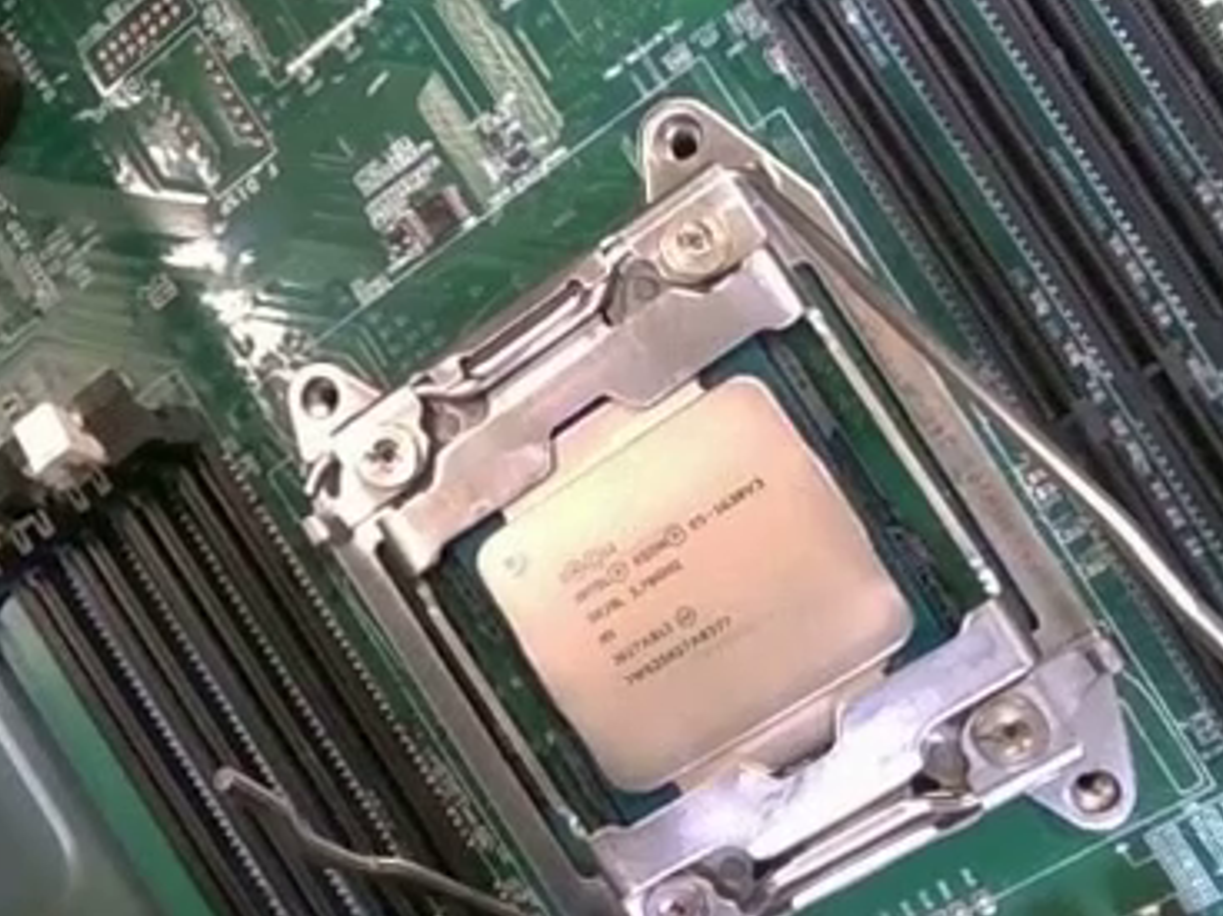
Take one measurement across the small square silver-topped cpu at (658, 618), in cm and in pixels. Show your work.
True span ≈ 4.4 cm
Edge pixels: (543, 685), (852, 507)
Span in pixels = √((852 − 543)² + (685 − 507)²) = 357 px
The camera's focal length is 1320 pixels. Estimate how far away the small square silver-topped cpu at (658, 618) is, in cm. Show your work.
Distance from the camera = focal length × true span ÷ span in pixels = 1320 × 4.4 ÷ 357 = 16.3 cm
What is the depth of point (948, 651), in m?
0.16
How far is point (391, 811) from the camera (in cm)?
18.3
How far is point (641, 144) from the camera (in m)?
0.16
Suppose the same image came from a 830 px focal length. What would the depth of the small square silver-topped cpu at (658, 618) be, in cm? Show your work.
Distance from the camera = focal length × true span ÷ span in pixels = 830 × 4.4 ÷ 357 = 10.2 cm
